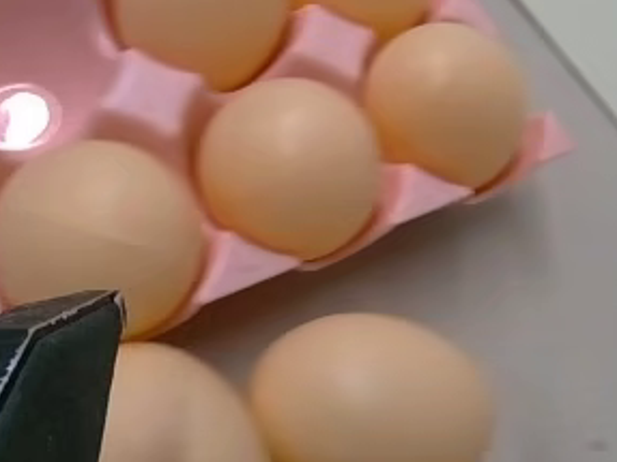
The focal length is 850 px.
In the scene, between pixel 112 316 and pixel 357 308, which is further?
pixel 357 308

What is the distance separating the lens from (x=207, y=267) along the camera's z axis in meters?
0.162

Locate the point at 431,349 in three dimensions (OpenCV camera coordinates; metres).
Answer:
(0.023, 0.023, 0.161)

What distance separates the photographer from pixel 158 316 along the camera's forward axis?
0.156m

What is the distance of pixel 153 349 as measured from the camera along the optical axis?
0.153 metres

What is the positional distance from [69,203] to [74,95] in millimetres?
48

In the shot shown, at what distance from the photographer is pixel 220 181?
0.168 m

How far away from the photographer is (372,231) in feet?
0.586

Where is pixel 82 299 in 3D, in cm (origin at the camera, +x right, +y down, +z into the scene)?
(-2.6, 0.8, 9.7)

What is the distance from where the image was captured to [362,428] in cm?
15.2

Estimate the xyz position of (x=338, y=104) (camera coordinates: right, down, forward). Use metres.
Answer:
(0.006, -0.025, 0.173)

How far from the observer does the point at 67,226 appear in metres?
0.149

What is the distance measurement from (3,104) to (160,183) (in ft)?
0.183

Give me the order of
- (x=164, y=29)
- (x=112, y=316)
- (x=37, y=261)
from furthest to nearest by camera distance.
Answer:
1. (x=164, y=29)
2. (x=37, y=261)
3. (x=112, y=316)

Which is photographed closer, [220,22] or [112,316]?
[112,316]

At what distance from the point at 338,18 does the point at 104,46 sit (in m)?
0.054

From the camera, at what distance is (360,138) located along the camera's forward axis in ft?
0.560

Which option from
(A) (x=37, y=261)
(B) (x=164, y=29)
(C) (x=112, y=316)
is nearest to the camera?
(C) (x=112, y=316)

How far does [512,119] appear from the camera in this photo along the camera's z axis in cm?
19.3

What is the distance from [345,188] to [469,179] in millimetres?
36

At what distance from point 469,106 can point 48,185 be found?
0.092 meters

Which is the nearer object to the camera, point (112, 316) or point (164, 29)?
point (112, 316)
